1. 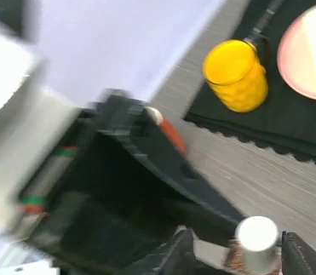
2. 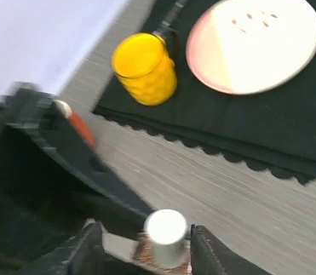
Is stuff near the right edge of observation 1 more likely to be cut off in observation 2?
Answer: no
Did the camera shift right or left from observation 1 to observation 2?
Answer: right
